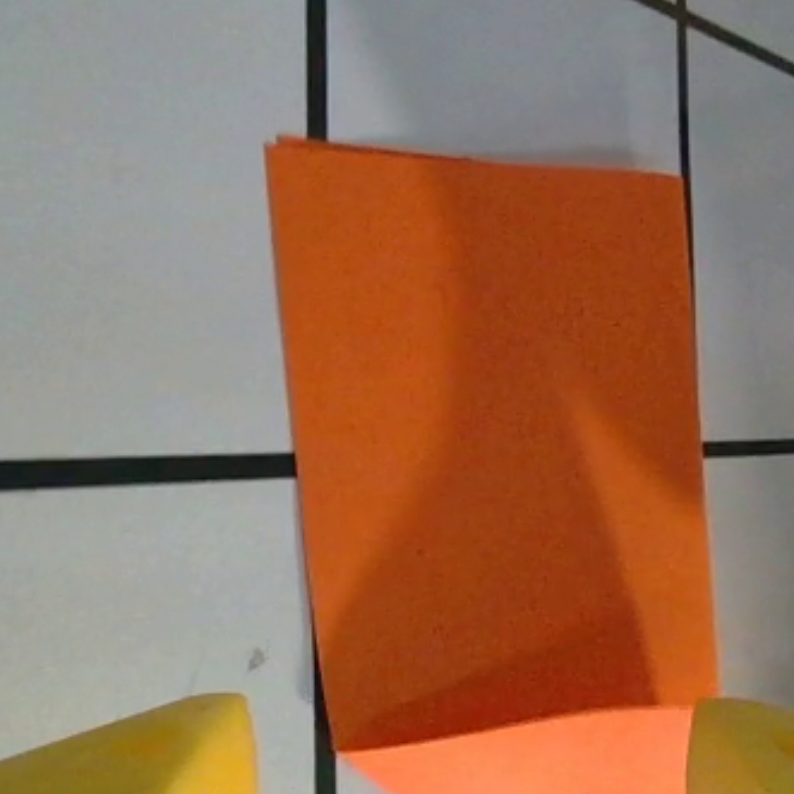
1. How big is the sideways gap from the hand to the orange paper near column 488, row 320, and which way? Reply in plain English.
Measured left/right from the fingertips, the orange paper near column 488, row 320 sits 4 millimeters to the right.
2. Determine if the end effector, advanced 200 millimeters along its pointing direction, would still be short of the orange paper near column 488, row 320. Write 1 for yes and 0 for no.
0
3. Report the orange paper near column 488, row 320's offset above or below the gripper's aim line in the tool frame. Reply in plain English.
Relative to where the jaws point in the wrist view, the orange paper near column 488, row 320 is 9 millimeters up.
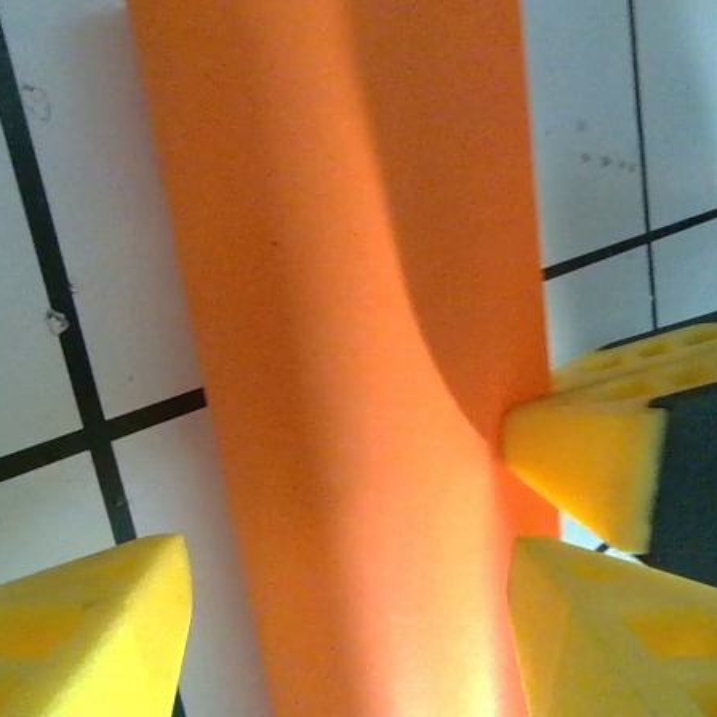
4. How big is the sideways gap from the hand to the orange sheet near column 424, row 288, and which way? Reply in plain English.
Measured left/right from the fingertips, the orange sheet near column 424, row 288 sits 17 millimeters to the right.
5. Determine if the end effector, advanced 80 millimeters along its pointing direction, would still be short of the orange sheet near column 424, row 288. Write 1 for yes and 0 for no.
0
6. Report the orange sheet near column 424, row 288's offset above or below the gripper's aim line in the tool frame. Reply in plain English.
Relative to where the jaws point in the wrist view, the orange sheet near column 424, row 288 is 20 millimeters up.
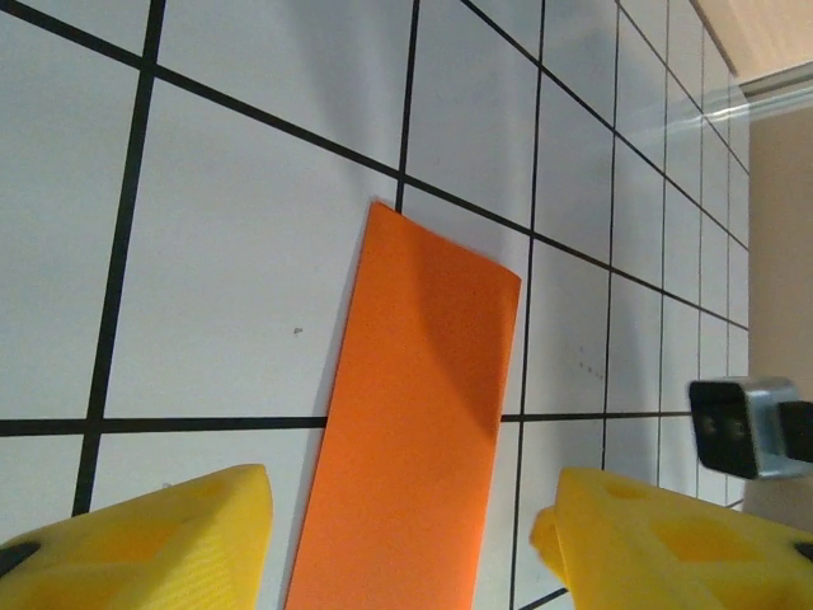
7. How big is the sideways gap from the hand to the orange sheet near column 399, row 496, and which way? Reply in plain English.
Measured left/right from the fingertips, the orange sheet near column 399, row 496 sits 4 millimeters to the left.
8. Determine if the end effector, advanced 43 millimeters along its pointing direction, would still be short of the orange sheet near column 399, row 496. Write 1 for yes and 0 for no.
1
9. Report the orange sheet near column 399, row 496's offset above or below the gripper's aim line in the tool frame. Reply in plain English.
Relative to where the jaws point in the wrist view, the orange sheet near column 399, row 496 is 86 millimeters down.
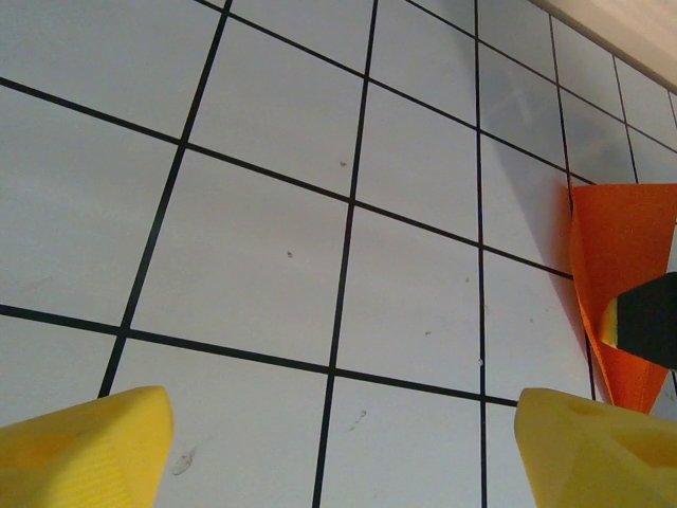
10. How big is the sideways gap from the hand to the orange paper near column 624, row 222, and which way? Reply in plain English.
Measured left/right from the fingertips, the orange paper near column 624, row 222 sits 223 millimeters to the right.
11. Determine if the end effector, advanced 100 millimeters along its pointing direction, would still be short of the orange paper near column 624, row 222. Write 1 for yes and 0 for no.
1
